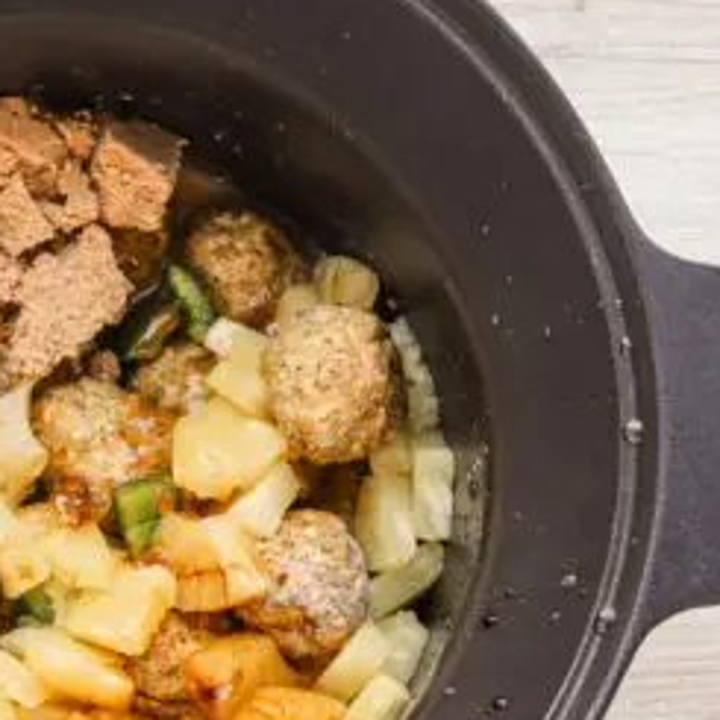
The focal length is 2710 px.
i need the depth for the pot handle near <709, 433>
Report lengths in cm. It's 50 centimetres away.
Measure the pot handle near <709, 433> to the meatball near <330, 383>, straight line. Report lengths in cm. I'd say 8 centimetres.
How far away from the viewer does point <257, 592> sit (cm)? It's about 54 centimetres away.
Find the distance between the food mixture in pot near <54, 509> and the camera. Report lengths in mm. Roughly 559 millimetres from the viewpoint.
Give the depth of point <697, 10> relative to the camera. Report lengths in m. Depth: 0.59 metres.
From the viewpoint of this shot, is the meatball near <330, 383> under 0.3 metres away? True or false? False
